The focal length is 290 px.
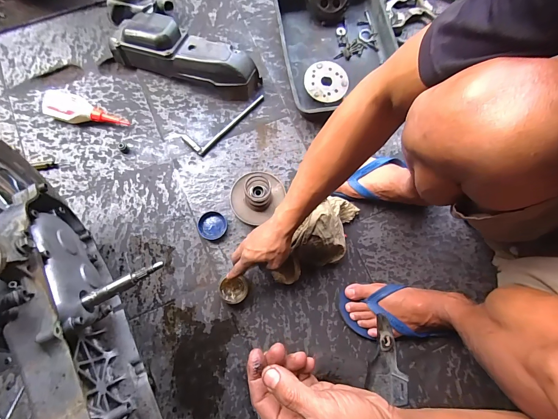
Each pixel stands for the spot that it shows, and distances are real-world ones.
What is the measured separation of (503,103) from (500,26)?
6.4cm

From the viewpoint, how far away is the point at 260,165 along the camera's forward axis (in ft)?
2.191

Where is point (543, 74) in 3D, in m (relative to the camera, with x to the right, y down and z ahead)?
(0.183, -0.094, 0.212)

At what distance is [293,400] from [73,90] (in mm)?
803

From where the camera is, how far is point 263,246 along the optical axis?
0.484 meters

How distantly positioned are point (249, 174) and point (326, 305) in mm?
325

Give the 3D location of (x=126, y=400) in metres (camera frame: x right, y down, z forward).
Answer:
(-0.187, 0.234, 0.343)

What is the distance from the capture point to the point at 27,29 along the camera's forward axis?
2.365 ft

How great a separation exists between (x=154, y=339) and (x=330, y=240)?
0.399 m

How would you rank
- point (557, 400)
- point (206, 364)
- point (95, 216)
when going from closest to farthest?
1. point (557, 400)
2. point (206, 364)
3. point (95, 216)

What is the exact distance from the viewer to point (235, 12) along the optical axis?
759 mm

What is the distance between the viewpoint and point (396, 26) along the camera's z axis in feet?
2.496

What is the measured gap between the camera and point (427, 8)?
77.3 centimetres

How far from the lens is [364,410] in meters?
0.231

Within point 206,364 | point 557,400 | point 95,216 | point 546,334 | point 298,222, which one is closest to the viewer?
point 557,400

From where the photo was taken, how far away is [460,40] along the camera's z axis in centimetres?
25.8

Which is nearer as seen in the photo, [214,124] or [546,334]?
[546,334]

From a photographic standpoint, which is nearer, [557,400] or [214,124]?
[557,400]

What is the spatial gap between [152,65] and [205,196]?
0.330 meters

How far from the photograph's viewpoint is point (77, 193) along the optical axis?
0.624m

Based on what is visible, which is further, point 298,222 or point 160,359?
point 160,359

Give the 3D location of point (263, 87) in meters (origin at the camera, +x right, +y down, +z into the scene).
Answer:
(-0.039, -0.291, 0.711)

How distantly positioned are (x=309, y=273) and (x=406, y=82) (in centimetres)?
40.8
